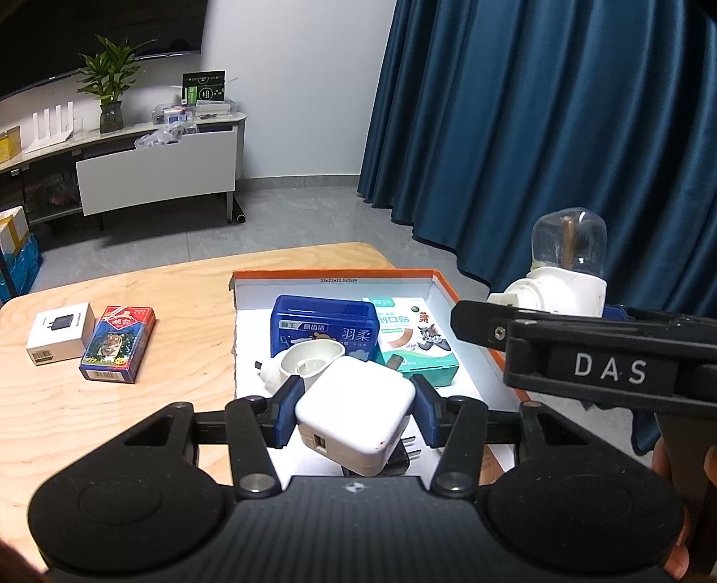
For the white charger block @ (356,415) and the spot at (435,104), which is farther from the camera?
the spot at (435,104)
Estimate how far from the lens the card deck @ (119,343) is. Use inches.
9.5 in
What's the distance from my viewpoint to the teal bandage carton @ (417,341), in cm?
28.7 cm
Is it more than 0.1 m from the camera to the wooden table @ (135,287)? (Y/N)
Y
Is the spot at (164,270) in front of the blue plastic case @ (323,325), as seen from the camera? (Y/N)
N
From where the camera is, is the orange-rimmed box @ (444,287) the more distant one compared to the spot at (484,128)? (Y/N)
N
